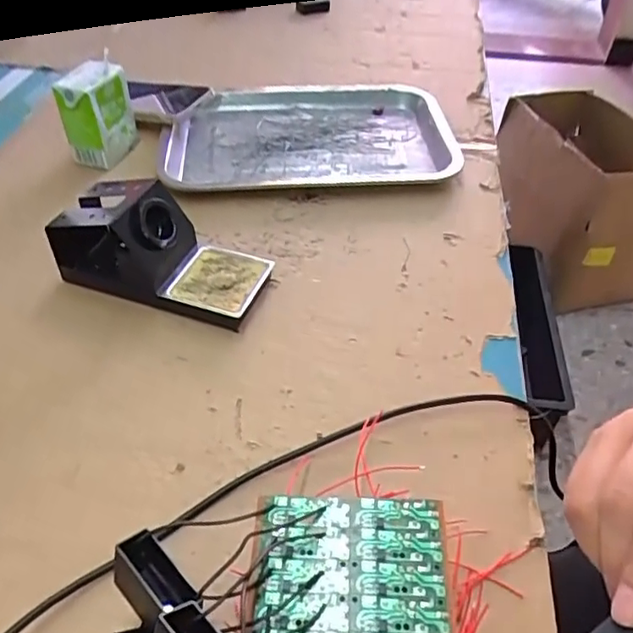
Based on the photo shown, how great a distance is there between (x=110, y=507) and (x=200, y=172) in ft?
1.211

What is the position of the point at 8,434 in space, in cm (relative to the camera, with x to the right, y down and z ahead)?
(-20.8, 8.0, 40.2)

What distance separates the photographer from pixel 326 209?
0.564 metres

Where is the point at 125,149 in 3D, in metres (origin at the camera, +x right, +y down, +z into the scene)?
(-0.201, -0.176, 0.626)

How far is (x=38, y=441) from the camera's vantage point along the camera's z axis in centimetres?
39.6

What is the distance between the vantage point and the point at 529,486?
1.205 feet

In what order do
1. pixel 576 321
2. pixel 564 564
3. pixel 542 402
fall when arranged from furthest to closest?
pixel 576 321
pixel 542 402
pixel 564 564

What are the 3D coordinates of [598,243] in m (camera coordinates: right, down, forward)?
(0.677, -0.176, 1.428)

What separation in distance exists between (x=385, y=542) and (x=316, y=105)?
21.55 inches

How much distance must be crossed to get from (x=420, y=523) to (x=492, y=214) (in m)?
0.359

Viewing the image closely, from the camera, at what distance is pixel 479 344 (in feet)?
1.488

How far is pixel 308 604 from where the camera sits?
0.903ft

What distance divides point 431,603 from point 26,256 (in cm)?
49.3

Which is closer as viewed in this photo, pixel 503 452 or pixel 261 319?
pixel 503 452

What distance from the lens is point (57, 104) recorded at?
576mm

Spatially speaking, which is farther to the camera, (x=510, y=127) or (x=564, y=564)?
(x=510, y=127)

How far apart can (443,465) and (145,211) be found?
283 millimetres

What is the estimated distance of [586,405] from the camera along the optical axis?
1.347 meters

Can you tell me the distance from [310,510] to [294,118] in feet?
1.620

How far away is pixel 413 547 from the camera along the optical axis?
0.291m

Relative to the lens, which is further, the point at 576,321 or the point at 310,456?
the point at 576,321

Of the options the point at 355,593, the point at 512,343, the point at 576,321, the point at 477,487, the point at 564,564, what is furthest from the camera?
the point at 576,321

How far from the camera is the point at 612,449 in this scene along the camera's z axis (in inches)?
9.70
